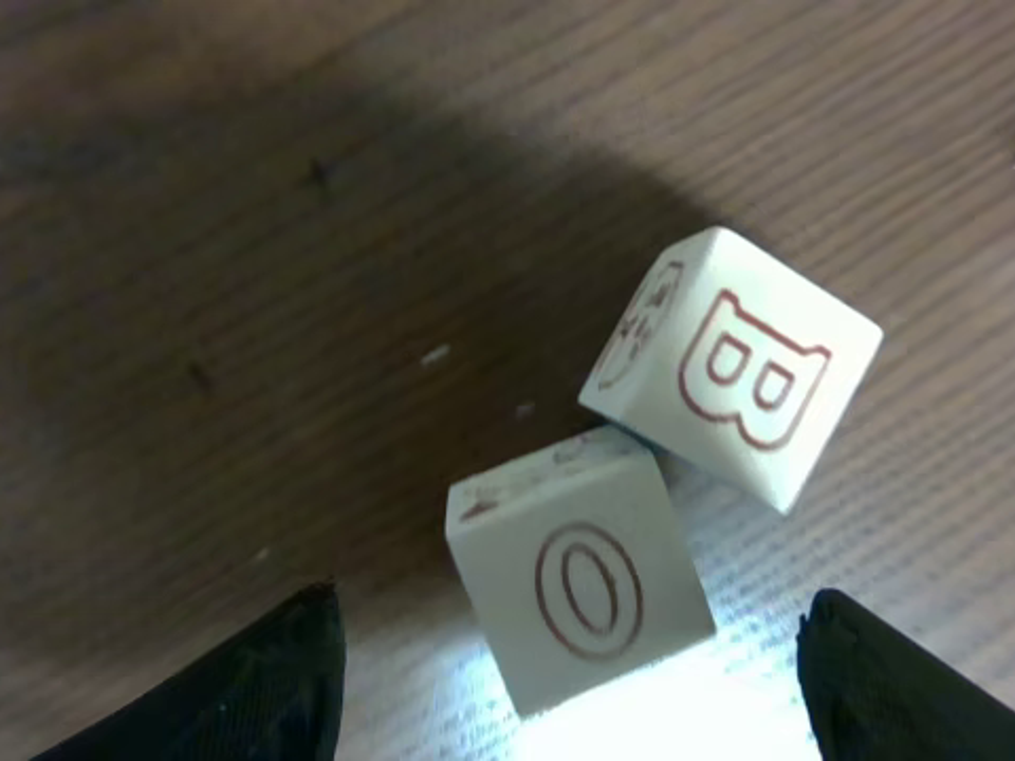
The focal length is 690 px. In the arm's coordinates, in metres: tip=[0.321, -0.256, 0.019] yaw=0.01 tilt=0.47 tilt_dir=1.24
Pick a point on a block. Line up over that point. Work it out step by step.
Block: pixel (576, 569)
Where the gripper would land: (567, 624)
Error right in the image: about 0.001 m
Error up in the image: about 0.009 m
Image right, in the arm's axes = (cos(yaw), sin(yaw)) = (cos(0.01), sin(0.01)) = (1.000, 0.010)
Image up, in the arm's axes = (-sin(yaw), cos(yaw)) = (-0.010, 1.000)
Move = error right * image right + error up * image up = 0.001 * (1.000, 0.010) + 0.009 * (-0.010, 1.000) = (0.001, 0.009) m
Target = tip + move = (0.321, -0.256) + (0.001, 0.009) = (0.322, -0.247) m
Length of the move = sqrt(0.001^2 + 0.009^2) = 0.009 m
Already lined up (within 0.02 m)? 0.009 < 0.02, so yes
